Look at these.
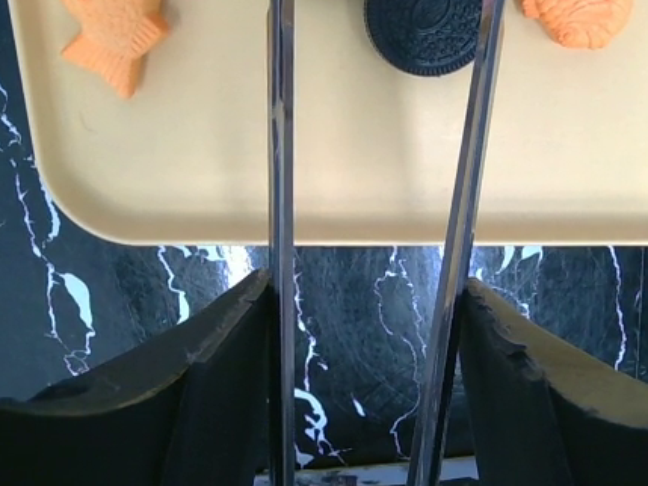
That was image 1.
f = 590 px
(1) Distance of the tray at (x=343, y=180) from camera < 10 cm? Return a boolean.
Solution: False
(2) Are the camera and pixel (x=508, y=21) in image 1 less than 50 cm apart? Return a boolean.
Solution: True
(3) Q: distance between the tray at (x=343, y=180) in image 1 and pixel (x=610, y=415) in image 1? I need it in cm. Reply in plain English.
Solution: A string stretched from the tray at (x=343, y=180) in image 1 to pixel (x=610, y=415) in image 1 would measure 18 cm.
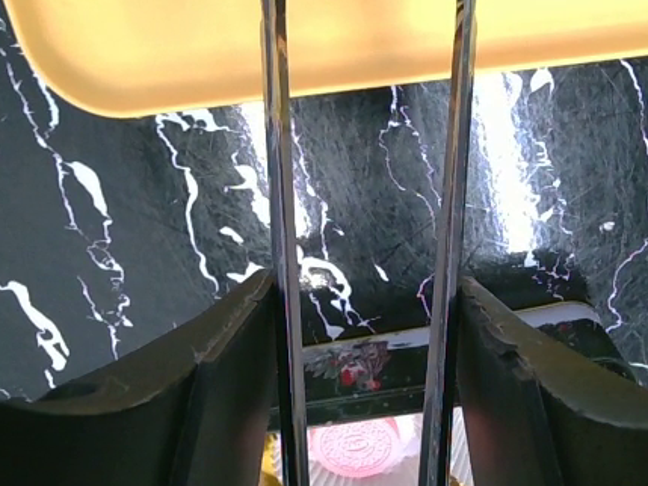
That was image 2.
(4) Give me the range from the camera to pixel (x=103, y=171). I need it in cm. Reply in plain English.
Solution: The z-distance from the camera to pixel (x=103, y=171) is 26 cm.
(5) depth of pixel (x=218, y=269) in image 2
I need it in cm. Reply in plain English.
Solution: The estimated depth of pixel (x=218, y=269) in image 2 from the camera is 28 cm.
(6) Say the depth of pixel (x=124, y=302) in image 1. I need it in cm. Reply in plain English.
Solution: Along the camera's viewing axis, pixel (x=124, y=302) in image 1 is 26 cm out.
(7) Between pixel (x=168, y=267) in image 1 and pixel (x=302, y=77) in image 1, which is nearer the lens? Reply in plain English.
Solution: Looking at pixel (x=302, y=77) in image 1 and pixel (x=168, y=267) in image 1, the camera sits closer to pixel (x=302, y=77) in image 1.
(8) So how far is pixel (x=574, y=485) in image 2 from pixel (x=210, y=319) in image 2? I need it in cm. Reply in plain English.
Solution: A string stretched from pixel (x=574, y=485) in image 2 to pixel (x=210, y=319) in image 2 would measure 7 cm.
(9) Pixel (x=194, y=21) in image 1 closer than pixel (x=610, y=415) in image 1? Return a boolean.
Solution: False
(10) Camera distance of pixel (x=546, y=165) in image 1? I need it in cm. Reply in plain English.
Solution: Pixel (x=546, y=165) in image 1 lies at roughly 23 cm from the camera.
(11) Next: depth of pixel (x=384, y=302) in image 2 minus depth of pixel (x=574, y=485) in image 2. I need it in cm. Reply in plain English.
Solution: The depth of pixel (x=384, y=302) in image 2 exceeds that of pixel (x=574, y=485) in image 2 by 22 cm.
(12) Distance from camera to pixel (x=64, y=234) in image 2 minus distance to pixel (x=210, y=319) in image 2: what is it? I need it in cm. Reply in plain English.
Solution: Compared with pixel (x=210, y=319) in image 2, pixel (x=64, y=234) in image 2 is farther from the lens by 17 cm.
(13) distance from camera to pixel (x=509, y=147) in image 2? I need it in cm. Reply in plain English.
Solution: The photo places pixel (x=509, y=147) in image 2 at a depth of 24 cm.
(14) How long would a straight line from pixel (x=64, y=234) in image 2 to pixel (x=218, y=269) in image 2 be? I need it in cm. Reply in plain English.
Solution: A string stretched from pixel (x=64, y=234) in image 2 to pixel (x=218, y=269) in image 2 would measure 7 cm.
